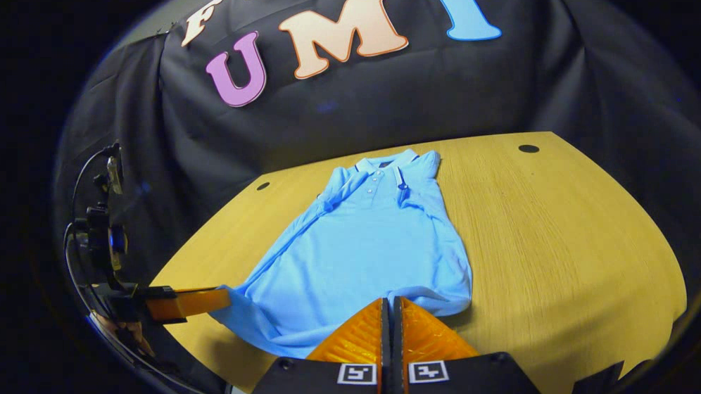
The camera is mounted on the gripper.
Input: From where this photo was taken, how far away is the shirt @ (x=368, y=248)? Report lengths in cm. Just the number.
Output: 32.8
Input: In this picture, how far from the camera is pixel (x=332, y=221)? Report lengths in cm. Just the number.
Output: 42.0
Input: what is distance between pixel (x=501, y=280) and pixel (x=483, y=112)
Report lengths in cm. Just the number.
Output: 55.7
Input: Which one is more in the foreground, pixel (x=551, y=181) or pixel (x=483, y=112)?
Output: pixel (x=551, y=181)
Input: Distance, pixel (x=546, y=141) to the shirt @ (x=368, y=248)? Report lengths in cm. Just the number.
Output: 57.3
